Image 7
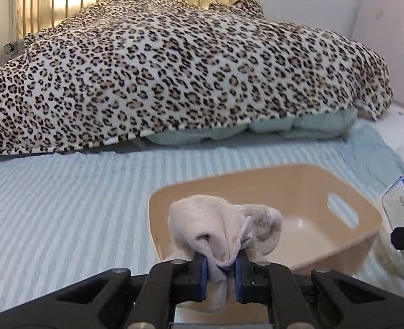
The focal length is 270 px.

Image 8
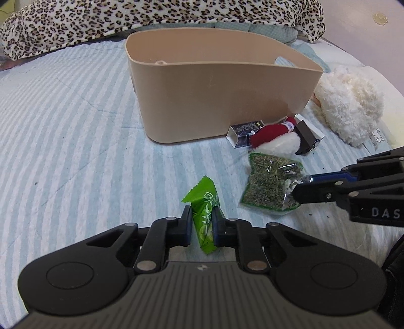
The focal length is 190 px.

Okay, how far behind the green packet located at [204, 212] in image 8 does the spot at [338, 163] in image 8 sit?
4.9 inches.
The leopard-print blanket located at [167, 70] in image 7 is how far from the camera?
Approximately 25.6 inches.
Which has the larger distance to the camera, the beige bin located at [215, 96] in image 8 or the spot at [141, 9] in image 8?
The spot at [141, 9] in image 8 is the farther one.
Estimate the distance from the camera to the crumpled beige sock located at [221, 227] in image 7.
I'd estimate 4.8 inches.
